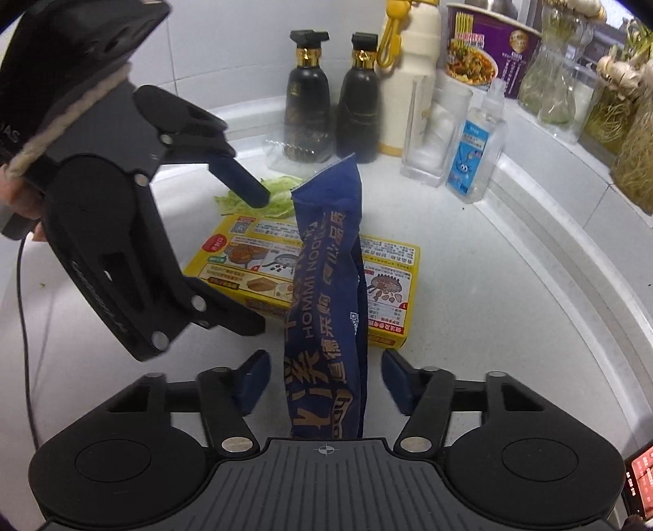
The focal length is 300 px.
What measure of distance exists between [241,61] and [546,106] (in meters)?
0.337

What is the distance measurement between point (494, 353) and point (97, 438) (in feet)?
0.746

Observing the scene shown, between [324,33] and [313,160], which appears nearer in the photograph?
[324,33]

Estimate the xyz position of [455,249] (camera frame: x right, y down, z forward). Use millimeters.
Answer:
(111, -32, 256)

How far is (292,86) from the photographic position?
0.868 feet

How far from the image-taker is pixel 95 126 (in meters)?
0.087

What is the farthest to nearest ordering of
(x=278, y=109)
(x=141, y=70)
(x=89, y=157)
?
(x=278, y=109) > (x=141, y=70) > (x=89, y=157)

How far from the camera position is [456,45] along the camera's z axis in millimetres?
258

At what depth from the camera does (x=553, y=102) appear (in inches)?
8.53

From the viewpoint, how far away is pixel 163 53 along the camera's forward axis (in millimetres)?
213

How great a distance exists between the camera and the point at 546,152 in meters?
0.221

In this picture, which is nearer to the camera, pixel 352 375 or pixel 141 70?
pixel 352 375

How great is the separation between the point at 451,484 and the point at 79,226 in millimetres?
127

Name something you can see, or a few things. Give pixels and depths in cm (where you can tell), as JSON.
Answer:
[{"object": "sanitiser bottle", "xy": [477, 150], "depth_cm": 26.0}, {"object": "clear glass", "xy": [432, 135]}, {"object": "green lettuce leaf", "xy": [277, 196], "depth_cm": 27.1}, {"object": "long blue noodle wrapper", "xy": [326, 294], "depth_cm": 12.2}, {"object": "purple noodle cup", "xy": [485, 44], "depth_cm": 23.0}, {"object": "flat yellow food box", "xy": [391, 269], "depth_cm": 19.8}]

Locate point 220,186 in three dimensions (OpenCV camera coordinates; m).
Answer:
(-0.115, -0.103, 0.292)

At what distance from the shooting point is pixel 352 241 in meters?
0.141

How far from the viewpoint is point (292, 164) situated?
1.040 feet

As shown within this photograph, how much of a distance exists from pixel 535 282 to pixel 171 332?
28.7cm
